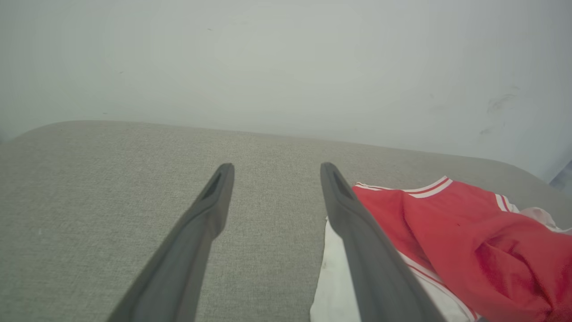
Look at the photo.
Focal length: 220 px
Give me the depth of the garment near (469, 232). Give it in millimeters.
Answer: 208
With pixel (303, 263) as zero, what's the depth of pixel (130, 155)? Give it in millimeters.
Answer: 100
Is the distance from the camera to pixel (414, 260) greater than the distance to pixel (60, 116)?
Answer: No.
Determine whether pixel (294, 41) is positioned at a distance of less than 800mm from the camera.
Answer: Yes.
Please tell me the depth of pixel (123, 45) as seen from the camera. Give it in millimeters.
Answer: 471
Depth estimate for pixel (131, 96), please. Give it in millimeters.
Answer: 530
How far is the garment near (469, 232) away from pixel (414, 260)? Give it in millimeters.
Answer: 60
